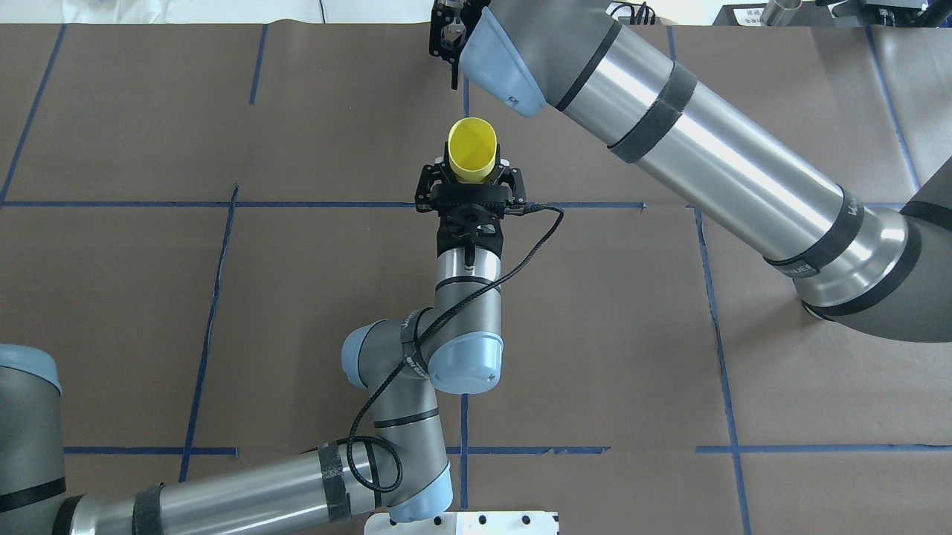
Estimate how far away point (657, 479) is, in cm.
74.4
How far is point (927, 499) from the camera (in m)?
0.738
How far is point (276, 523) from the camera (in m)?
0.513
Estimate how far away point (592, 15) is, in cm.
36.6
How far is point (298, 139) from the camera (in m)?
0.941
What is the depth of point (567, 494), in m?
0.736
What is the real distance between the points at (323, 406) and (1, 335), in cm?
52.1
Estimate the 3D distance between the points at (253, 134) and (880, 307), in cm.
93.7
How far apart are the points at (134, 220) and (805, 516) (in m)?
1.141
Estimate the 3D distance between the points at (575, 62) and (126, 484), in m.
0.811
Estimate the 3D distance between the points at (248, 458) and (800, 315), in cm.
87.3
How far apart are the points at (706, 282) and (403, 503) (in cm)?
58.7
